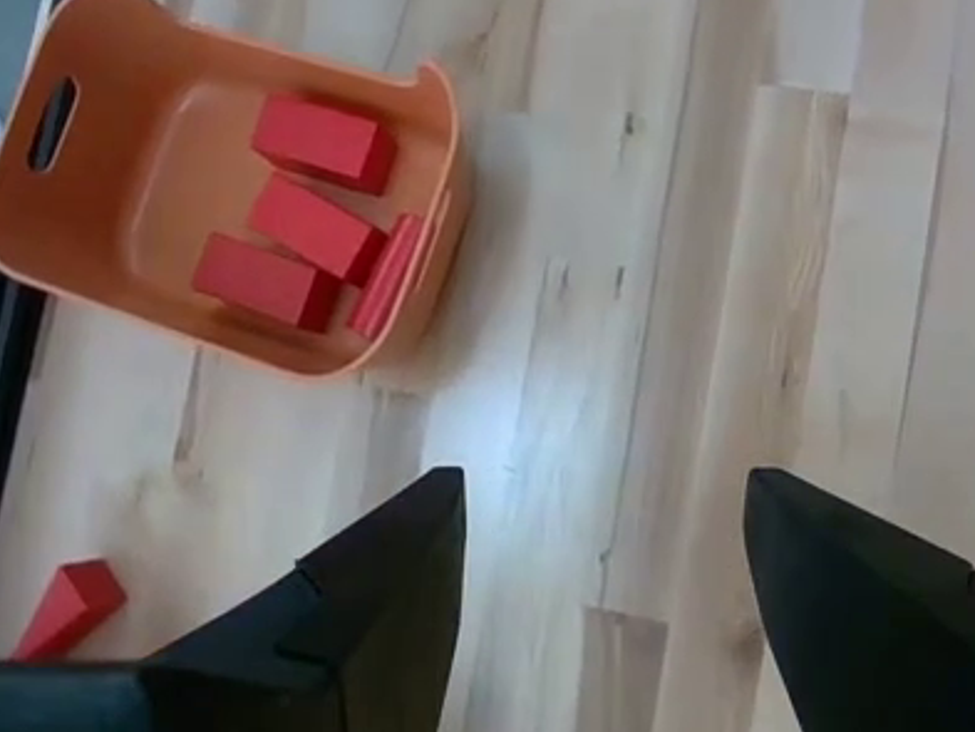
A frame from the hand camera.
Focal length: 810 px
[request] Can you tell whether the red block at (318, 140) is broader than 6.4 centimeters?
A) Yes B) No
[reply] B
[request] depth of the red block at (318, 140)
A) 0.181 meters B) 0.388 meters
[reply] B
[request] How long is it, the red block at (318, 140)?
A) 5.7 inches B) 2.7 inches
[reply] B
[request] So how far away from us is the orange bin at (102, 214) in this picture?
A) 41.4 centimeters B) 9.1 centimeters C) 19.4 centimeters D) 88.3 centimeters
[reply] A
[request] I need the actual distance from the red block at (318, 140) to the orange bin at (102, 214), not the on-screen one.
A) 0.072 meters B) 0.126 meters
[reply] B
